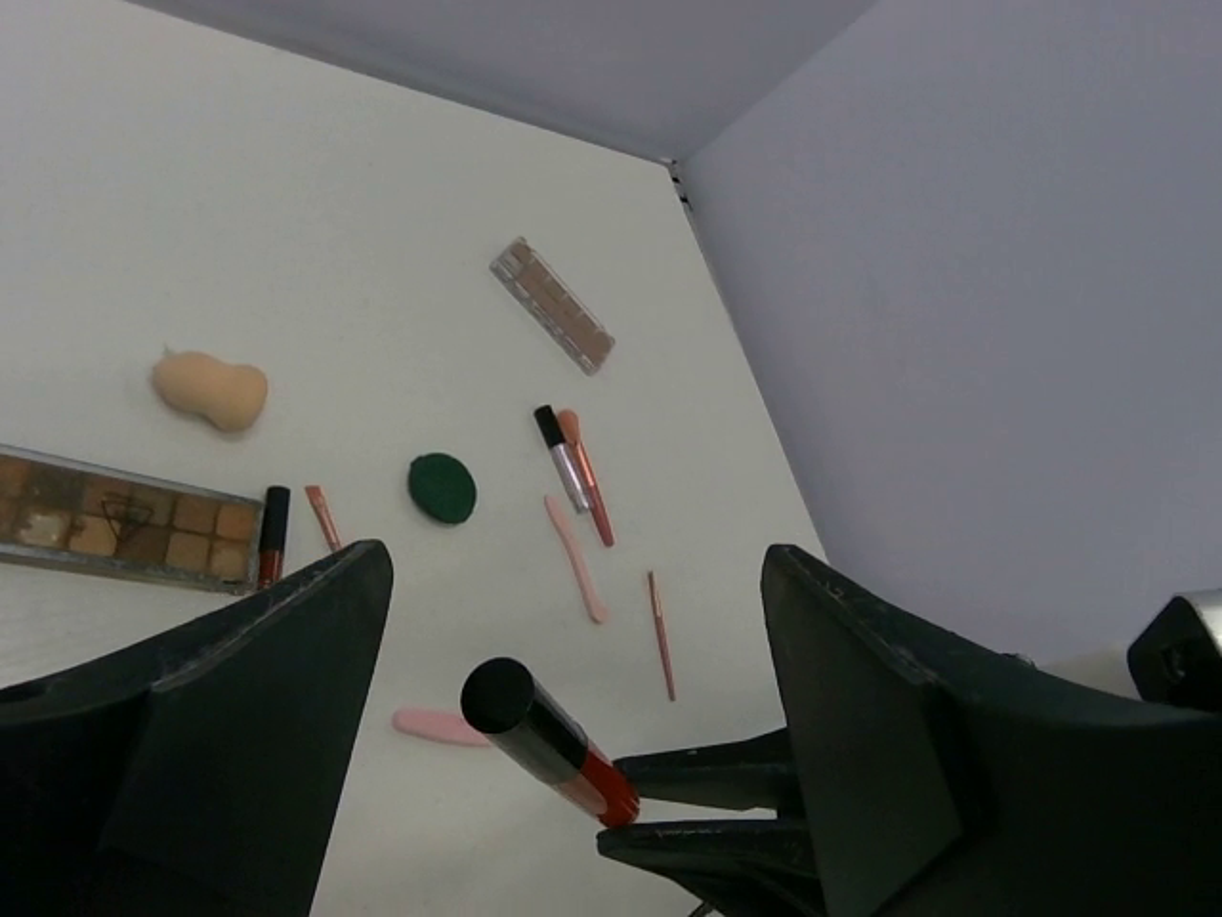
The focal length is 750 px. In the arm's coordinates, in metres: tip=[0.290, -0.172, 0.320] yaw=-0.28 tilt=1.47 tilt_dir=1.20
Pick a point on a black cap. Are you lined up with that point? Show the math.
Black cap: pixel (273, 535)
Going straight down, the gripper lands at: (146, 760)
Offset right in the picture ≈ 0.027 m
Offset up in the picture ≈ 0.120 m
Picture right, in the arm's axes = (cos(yaw), sin(yaw)) = (cos(-0.28), sin(-0.28)) = (0.961, -0.276)
Picture up, in the arm's axes = (-sin(yaw), cos(yaw)) = (0.276, 0.961)
Move = offset right × picture right + offset up × picture up = 0.027 × (0.961, -0.276) + 0.120 × (0.276, 0.961) = (0.059, 0.108) m
Goal = tip + move = (0.290, -0.172) + (0.059, 0.108) = (0.349, -0.064) m
Length of the move = √(0.059² + 0.108²) = 0.123 m
Lined up (within 0.02 m)? 0.123 ≥ 0.02, so no
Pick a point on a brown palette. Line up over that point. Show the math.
Brown palette: pixel (83, 516)
Going straight down, the gripper lands at: (146, 760)
Offset right in the picture ≈ -0.061 m
Offset up in the picture ≈ 0.102 m
Picture right, in the arm's axes = (cos(yaw), sin(yaw)) = (cos(-0.28), sin(-0.28)) = (0.961, -0.276)
Picture up, in the arm's axes = (-sin(yaw), cos(yaw)) = (0.276, 0.961)
Move = offset right × picture right + offset up × picture up = -0.061 × (0.961, -0.276) + 0.102 × (0.276, 0.961) = (-0.030, 0.115) m
Goal = tip + move = (0.290, -0.172) + (-0.030, 0.115) = (0.260, -0.057) m
Length of the move = √((-0.030)² + 0.115²) = 0.119 m
Lined up before moving (within 0.02 m)? 0.119 ≥ 0.02, so no
